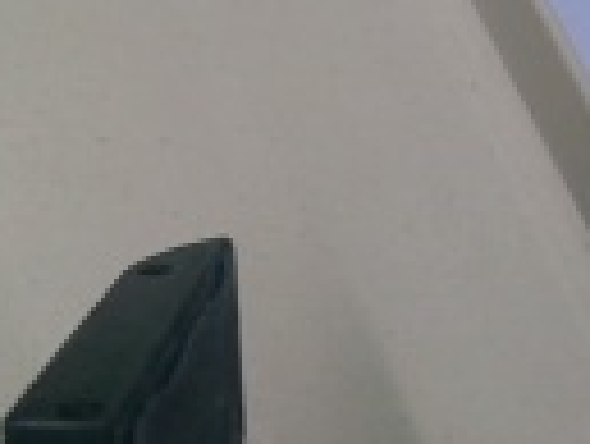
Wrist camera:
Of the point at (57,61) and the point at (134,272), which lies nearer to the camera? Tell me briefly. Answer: Closer: the point at (134,272)
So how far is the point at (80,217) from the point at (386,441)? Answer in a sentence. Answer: They're about 64 millimeters apart.
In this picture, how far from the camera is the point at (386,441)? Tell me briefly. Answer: Roughly 158 millimeters.
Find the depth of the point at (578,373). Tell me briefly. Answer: Roughly 163 millimeters from the viewpoint.
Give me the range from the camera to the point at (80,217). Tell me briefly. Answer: Estimated at 173 millimeters.
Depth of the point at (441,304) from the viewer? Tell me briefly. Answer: Somewhere near 168 millimeters.
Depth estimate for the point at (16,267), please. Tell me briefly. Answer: Roughly 169 millimeters from the viewpoint.
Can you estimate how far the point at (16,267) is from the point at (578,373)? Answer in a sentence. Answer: My estimate is 95 millimeters.
